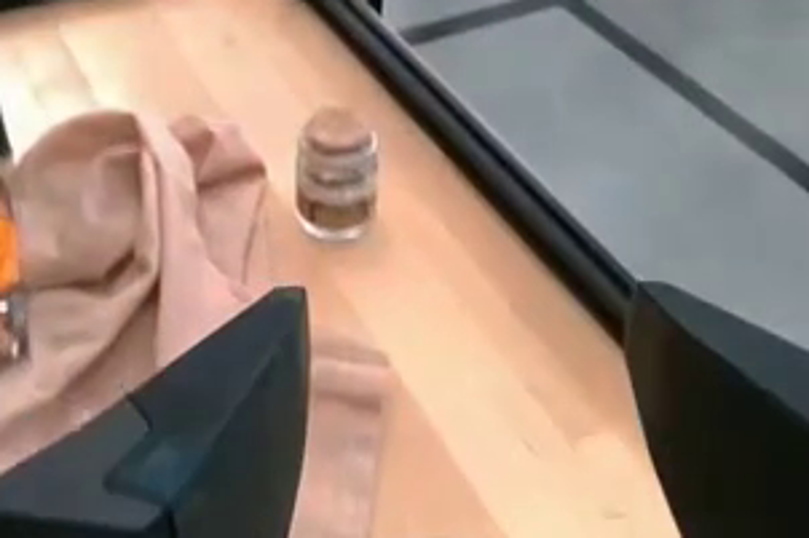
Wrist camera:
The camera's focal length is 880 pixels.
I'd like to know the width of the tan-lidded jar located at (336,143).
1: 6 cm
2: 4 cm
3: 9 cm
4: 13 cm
2
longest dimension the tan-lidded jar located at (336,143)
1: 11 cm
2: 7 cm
2
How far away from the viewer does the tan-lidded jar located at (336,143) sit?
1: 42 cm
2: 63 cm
1
